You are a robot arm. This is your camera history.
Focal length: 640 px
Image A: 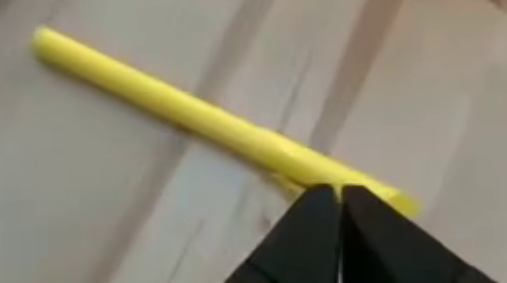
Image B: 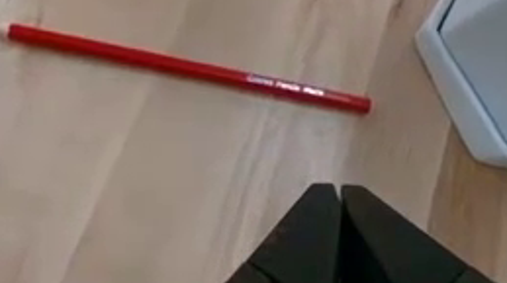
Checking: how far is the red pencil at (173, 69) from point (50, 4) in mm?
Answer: approximately 61 millimetres
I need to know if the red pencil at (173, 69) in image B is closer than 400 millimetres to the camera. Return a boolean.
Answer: true
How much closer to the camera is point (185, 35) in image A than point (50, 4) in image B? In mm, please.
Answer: 64 millimetres
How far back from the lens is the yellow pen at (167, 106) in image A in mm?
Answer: approximately 205 millimetres
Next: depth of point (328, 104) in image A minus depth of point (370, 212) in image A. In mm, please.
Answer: approximately 133 millimetres
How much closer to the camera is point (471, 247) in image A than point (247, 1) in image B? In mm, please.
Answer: 66 millimetres
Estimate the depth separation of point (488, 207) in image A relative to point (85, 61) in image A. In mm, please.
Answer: approximately 37 millimetres
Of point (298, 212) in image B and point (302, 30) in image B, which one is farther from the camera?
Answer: point (302, 30) in image B
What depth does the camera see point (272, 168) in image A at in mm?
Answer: approximately 214 millimetres
